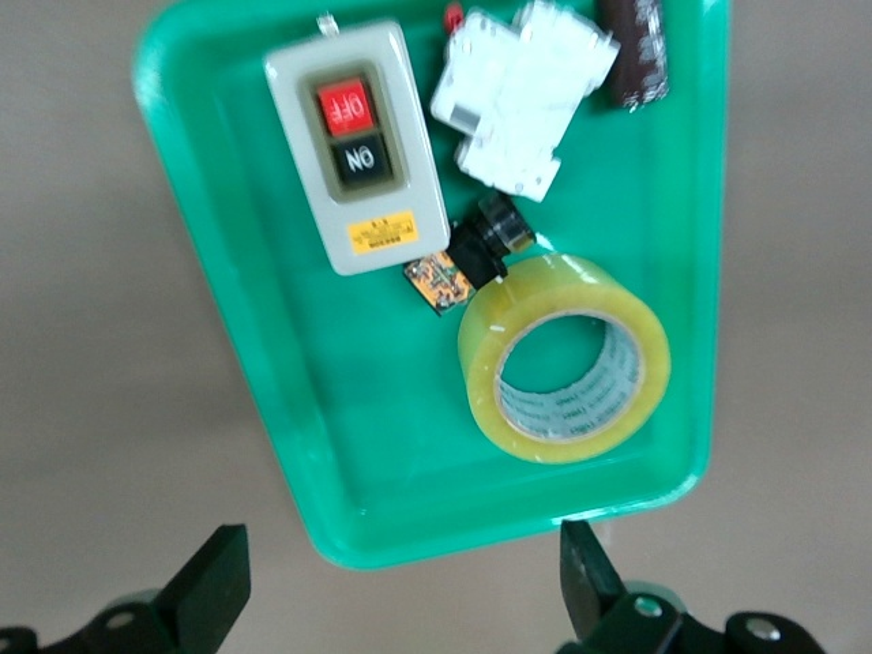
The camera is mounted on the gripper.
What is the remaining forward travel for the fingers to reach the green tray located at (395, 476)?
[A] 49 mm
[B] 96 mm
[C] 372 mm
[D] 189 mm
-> D
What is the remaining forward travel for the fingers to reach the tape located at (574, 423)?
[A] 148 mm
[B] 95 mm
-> A
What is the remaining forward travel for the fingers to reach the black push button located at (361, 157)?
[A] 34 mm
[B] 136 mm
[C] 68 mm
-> C
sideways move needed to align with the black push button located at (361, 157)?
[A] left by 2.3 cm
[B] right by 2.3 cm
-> A
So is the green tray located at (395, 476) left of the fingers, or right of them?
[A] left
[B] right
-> A
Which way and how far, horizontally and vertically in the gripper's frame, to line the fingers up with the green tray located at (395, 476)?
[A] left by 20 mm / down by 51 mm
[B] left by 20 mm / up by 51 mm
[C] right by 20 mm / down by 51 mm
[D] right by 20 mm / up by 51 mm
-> A
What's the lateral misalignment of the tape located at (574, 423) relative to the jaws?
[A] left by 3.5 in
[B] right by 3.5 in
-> B
